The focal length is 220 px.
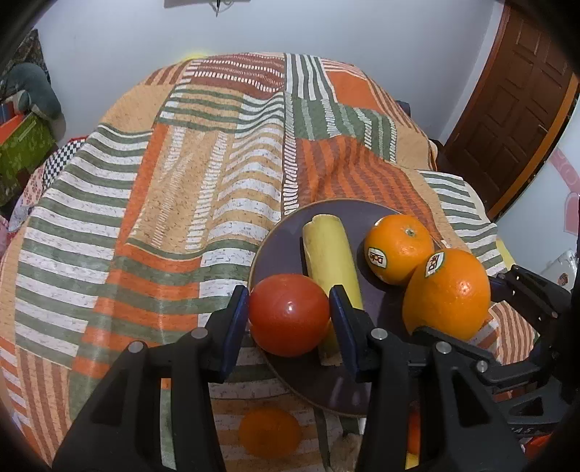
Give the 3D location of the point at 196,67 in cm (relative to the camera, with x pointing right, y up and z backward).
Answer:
(-17.5, 31.0, -30.1)

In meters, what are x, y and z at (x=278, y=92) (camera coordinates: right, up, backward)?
(-0.020, 0.241, -0.325)

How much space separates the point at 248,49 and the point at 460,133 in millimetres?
1883

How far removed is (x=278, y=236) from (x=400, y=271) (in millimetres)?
101

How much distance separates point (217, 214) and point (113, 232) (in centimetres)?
11.3

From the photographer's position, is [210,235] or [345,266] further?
[210,235]

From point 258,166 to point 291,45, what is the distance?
1114 millimetres

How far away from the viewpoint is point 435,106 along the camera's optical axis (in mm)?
1366

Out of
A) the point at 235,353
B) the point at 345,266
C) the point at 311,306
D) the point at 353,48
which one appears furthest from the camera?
the point at 353,48

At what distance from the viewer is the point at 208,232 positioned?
18.1 cm

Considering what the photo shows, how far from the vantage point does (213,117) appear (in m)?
0.282

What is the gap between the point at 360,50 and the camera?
92.3 centimetres

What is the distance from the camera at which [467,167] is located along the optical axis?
1482 mm

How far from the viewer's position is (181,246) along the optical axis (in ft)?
0.589

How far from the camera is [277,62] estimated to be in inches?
15.26

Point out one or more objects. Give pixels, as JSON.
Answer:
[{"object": "patchwork cloth", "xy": [145, 199]}]

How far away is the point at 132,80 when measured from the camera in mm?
712

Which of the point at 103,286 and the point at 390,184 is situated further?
the point at 390,184
